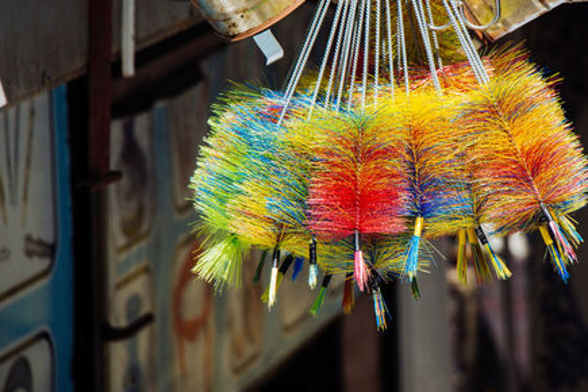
Any idea how wide the colorful brush at (526, 160) is?
roughly 0.075 m
Depth reading at the colorful brush at (526, 160)?
roughly 0.857 m
